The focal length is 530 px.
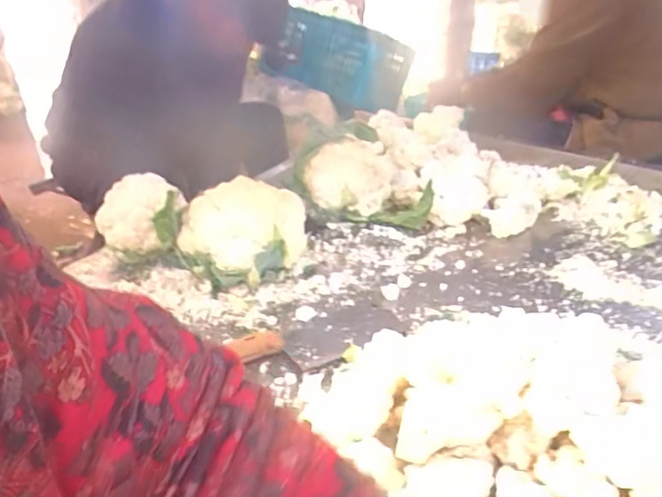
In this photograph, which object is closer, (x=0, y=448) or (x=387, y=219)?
(x=0, y=448)

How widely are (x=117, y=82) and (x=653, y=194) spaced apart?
4.071ft

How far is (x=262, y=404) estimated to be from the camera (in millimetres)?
334

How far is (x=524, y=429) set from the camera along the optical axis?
1.710 feet

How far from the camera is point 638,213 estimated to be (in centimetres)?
110.9

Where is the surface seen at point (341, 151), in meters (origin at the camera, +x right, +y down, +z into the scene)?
(0.019, -0.183, 1.002)

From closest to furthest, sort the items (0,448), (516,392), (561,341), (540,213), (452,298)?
1. (0,448)
2. (516,392)
3. (561,341)
4. (452,298)
5. (540,213)

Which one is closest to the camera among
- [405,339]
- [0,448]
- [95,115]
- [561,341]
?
[0,448]

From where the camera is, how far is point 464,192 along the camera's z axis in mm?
1052

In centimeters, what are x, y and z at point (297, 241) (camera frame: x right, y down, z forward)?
(-5.3, -1.1, 84.3)

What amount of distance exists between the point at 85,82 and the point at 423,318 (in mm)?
980

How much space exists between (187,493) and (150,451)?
0.048 metres

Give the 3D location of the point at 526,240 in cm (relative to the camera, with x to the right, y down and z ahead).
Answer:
(38.5, -1.7, 104.5)

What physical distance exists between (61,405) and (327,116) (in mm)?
1690

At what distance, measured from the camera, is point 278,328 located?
0.761 m

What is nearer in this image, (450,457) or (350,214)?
(450,457)

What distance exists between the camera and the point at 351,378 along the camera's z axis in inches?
25.81

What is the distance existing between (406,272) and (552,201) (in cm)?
46.6

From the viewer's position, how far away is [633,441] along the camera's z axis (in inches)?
18.28

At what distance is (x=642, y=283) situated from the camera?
35.82 inches

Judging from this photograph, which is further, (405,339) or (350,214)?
(350,214)

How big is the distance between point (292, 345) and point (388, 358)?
0.429ft

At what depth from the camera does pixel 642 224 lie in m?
1.078
